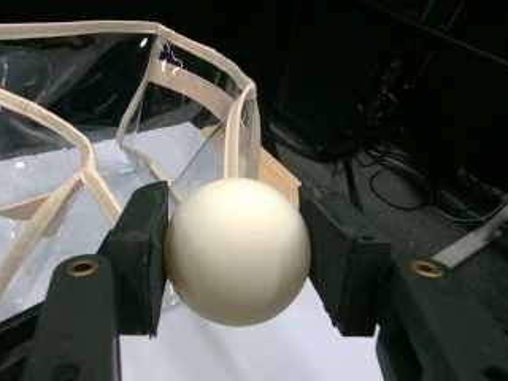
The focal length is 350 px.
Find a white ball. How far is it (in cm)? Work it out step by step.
Pixel: (237, 251)
Edges: (185, 200), (288, 303)
Apparent span = sqrt((288 - 185)**2 + (303 - 200)**2) = 146 px
Actual span ~ 3.8 cm
Distance = focal length * actual span / apparent span = 350 * 3.8 / 146 = 9.1 cm
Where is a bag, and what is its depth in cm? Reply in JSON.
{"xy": [43, 178], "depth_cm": 42.9}
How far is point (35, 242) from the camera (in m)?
0.20
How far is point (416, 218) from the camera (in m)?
1.45
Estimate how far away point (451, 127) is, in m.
1.39
